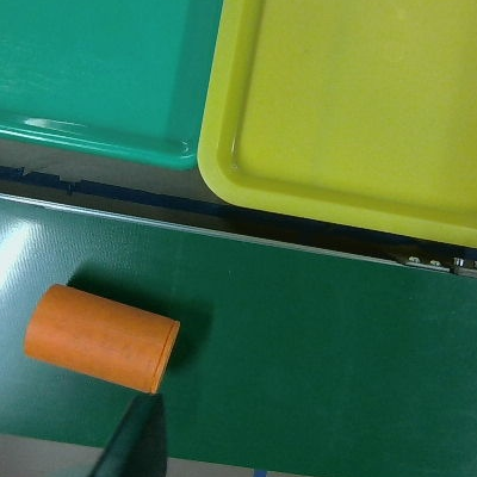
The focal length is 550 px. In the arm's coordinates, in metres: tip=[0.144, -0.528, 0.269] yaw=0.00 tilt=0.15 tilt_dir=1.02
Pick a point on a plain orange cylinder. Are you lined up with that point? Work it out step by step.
Plain orange cylinder: pixel (82, 332)
Going straight down, the gripper lands at: (283, 297)
Error right in the image ≈ -0.121 m
Error up in the image ≈ -0.013 m
Image right, in the arm's axes = (cos(yaw), sin(yaw)) = (cos(0.00), sin(0.00)) = (1.000, 0.000)
Image up, in the arm's axes = (-sin(yaw), cos(yaw)) = (0.000, 1.000)
Move = error right · image right + error up · image up = -0.121 · (1.000, 0.000) + (-0.013) · (0.000, 1.000) = (-0.121, -0.013) m
New position = tip + move = (0.144, -0.528) + (-0.121, -0.013) = (0.023, -0.541) m
Distance to move = √((-0.121)² + (-0.013)²) = 0.122 m
Lined up (within 0.02 m)? 0.122 ≥ 0.02, so no
